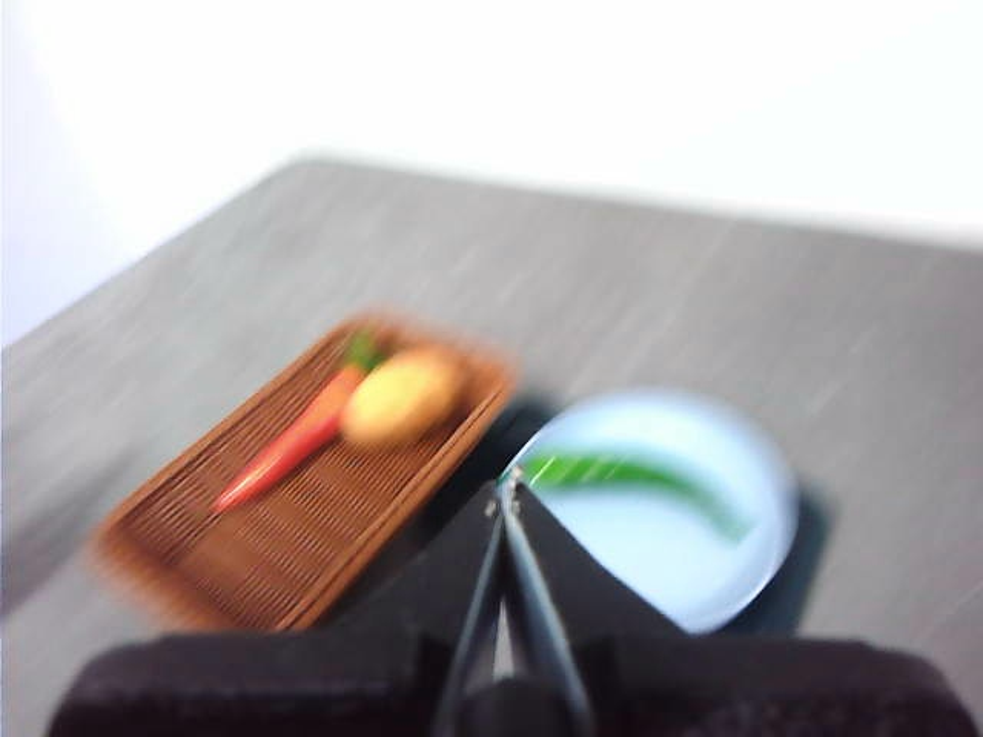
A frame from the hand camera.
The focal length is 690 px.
**Question:** Please, the length of the potato at pixel (410, 392) in cm? Round it. Answer in a sentence.
**Answer:** I make the potato at pixel (410, 392) about 11 centimetres.

**Question:** Is the potato at pixel (410, 392)'s width under 4.4 centimetres? Answer yes or no.
**Answer:** No

**Question:** Quick one: depth of the pepper at pixel (318, 423) in cm? Round it. Answer in a sentence.
**Answer:** Its depth is about 56 centimetres.

